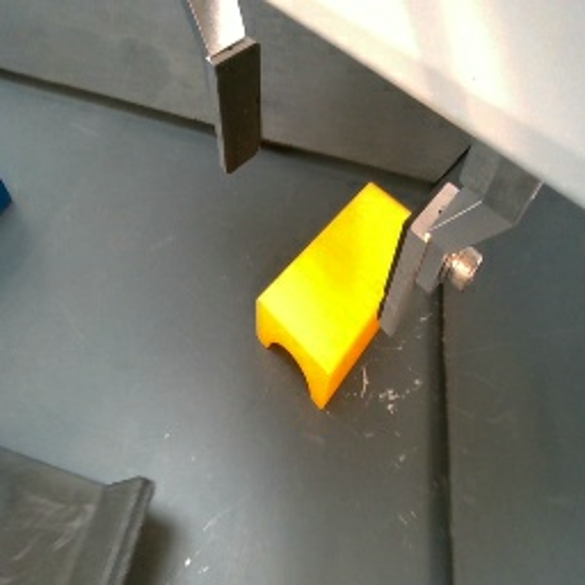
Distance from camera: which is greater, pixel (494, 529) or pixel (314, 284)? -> Pixel (314, 284).
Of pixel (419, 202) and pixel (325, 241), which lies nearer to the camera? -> Pixel (325, 241).
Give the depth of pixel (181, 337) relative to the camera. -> 7.8 inches.
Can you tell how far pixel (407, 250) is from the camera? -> 4.3 inches.
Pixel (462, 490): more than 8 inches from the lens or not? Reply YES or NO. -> NO.
